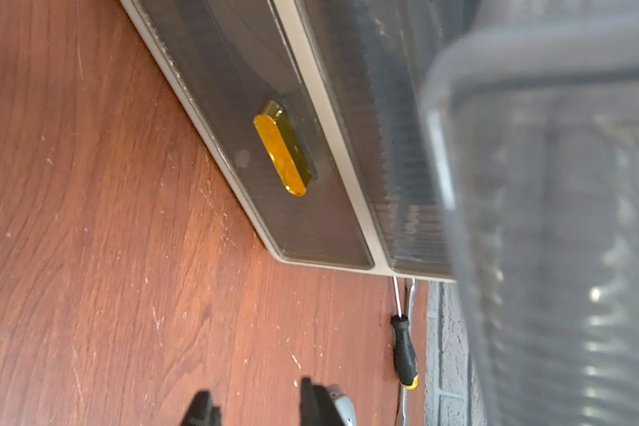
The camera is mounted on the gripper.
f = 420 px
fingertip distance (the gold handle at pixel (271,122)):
116 millimetres
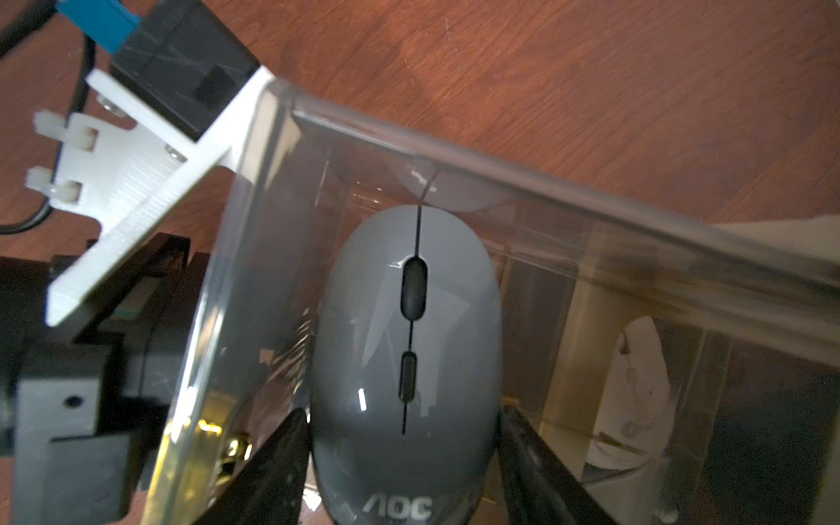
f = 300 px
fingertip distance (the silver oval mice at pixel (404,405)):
22 millimetres
